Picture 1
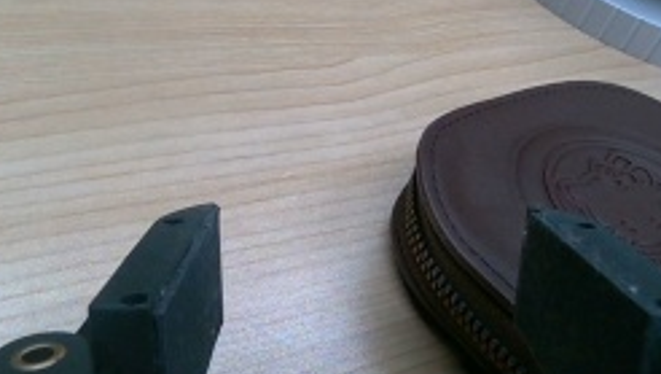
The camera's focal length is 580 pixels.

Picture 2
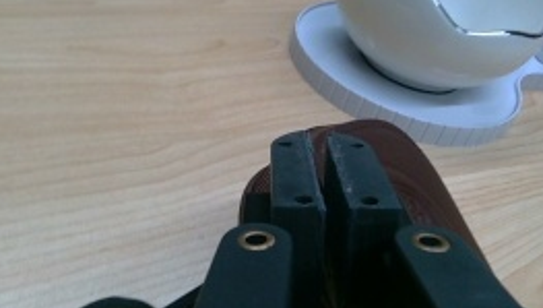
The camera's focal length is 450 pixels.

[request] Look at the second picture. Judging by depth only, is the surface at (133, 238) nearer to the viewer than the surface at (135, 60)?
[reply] Yes.
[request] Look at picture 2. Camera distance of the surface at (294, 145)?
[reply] 4 inches.
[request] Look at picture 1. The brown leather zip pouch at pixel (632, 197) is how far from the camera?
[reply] 6 inches.
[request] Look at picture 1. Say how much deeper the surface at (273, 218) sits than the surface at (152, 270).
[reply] 3 inches.
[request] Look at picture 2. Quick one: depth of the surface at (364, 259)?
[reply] 3 inches.
